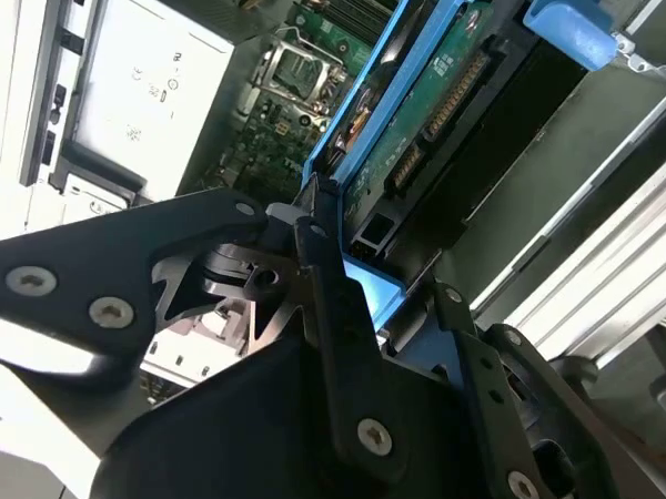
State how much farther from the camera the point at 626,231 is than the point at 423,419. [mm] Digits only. 396
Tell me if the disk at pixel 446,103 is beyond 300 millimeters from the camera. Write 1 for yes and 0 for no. 0
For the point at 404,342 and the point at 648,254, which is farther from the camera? point at 648,254
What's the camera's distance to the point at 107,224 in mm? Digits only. 83
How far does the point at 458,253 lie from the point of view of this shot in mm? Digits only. 444
